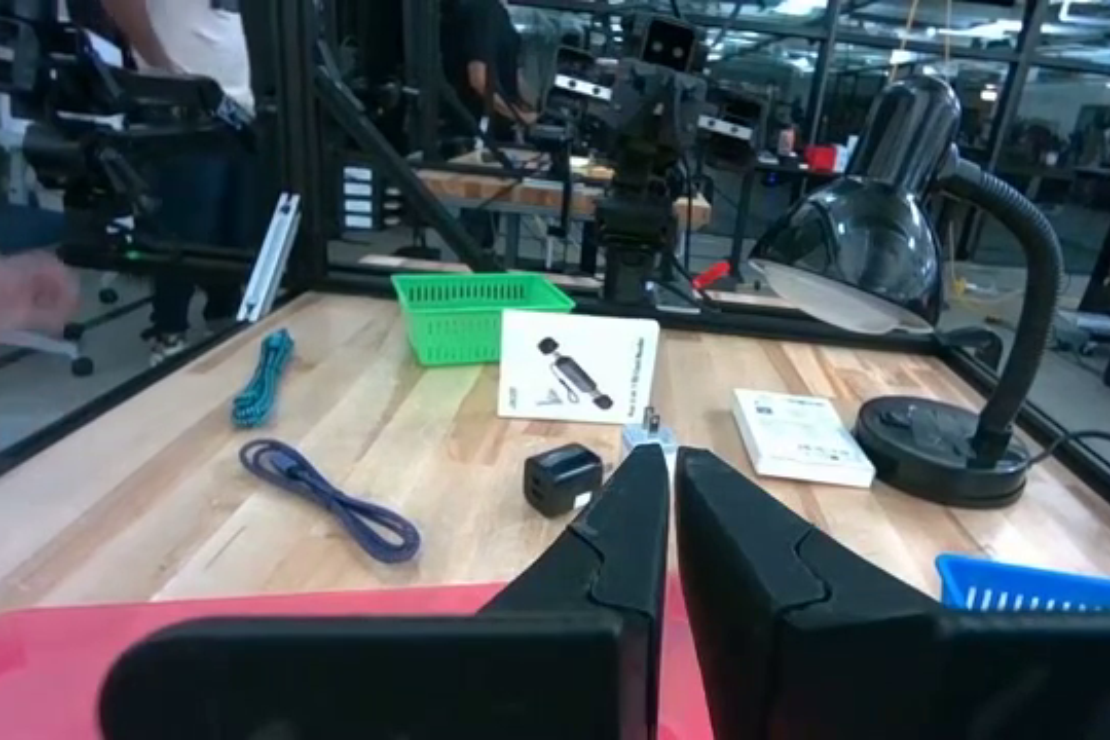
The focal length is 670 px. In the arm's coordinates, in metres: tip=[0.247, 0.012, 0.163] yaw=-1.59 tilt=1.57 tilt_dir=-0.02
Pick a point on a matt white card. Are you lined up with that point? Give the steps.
Matt white card: pixel (574, 368)
Spot straight below the gripper: below the picture
Offset right in the picture ≈ -0.035 m
Offset up in the picture ≈ 0.377 m
Picture right, in the arm's axes = (cos(yaw), sin(yaw)) = (cos(-1.59), sin(-1.59)) = (-0.019, -1.000)
Picture up, in the arm's axes = (-sin(yaw), cos(yaw)) = (1.000, -0.019)
Move = offset right × picture right + offset up × picture up = -0.035 × (-0.019, -1.000) + 0.377 × (1.000, -0.019) = (0.378, 0.028) m
New position = tip + move = (0.247, 0.012) + (0.378, 0.028) = (0.625, 0.040) m
Length of the move = √(0.378² + 0.028²) = 0.379 m
Lined up (within 0.02 m)? 0.379 ≥ 0.02, so no
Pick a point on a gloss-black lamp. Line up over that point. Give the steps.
Gloss-black lamp: pixel (884, 231)
Spot straight below the gripper: below the picture
Offset right in the picture ≈ 0.154 m
Offset up in the picture ≈ 0.318 m
Picture right, in the arm's axes = (cos(yaw), sin(yaw)) = (cos(-1.59), sin(-1.59)) = (-0.019, -1.000)
Picture up, in the arm's axes = (-sin(yaw), cos(yaw)) = (1.000, -0.019)
Move = offset right × picture right + offset up × picture up = 0.154 × (-0.019, -1.000) + 0.318 × (1.000, -0.019) = (0.315, -0.160) m
New position = tip + move = (0.247, 0.012) + (0.315, -0.160) = (0.562, -0.148) m
Length of the move = √(0.315² + (-0.160)²) = 0.353 m
Lined up already (within 0.02 m)? 0.353 ≥ 0.02, so no
